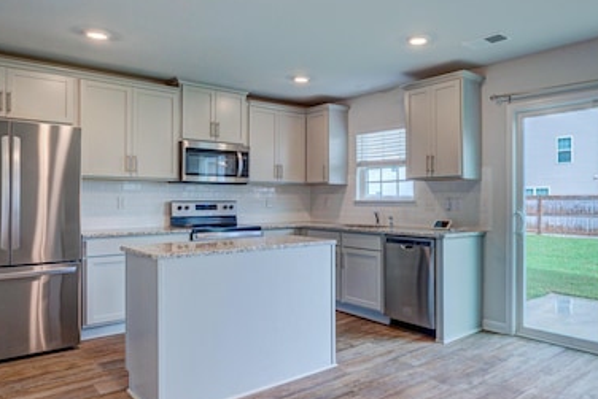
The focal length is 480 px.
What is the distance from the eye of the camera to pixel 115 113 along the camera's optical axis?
4692 mm

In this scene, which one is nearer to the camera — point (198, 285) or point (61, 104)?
point (198, 285)

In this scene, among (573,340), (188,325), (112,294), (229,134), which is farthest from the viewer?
(229,134)

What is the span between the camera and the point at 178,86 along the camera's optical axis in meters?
5.04

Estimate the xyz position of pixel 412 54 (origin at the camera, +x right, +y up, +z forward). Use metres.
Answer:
(0.97, 1.23, 3.95)

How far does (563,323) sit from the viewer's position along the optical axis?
371 cm

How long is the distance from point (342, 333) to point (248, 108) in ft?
8.84

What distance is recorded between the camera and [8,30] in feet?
12.2

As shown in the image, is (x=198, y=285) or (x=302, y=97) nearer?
(x=198, y=285)

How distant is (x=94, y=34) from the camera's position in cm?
373

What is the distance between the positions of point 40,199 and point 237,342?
2042 millimetres

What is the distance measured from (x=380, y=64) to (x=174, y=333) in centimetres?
284

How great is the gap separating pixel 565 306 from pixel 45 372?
3.95 metres

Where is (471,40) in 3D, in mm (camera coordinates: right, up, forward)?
(1329, 1223, 3527)

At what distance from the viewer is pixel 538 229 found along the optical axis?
3846 mm

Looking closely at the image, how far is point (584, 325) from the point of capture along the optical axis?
358 cm

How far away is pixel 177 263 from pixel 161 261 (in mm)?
87

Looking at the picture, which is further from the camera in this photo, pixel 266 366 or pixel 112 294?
pixel 112 294

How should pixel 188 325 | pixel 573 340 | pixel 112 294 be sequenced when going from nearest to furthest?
pixel 188 325 < pixel 573 340 < pixel 112 294

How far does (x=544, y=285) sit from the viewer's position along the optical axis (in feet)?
12.7

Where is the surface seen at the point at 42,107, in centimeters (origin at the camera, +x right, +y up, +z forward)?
(-213, 78, 436)

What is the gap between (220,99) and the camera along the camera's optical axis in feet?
17.3

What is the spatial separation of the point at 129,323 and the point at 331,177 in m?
3.09
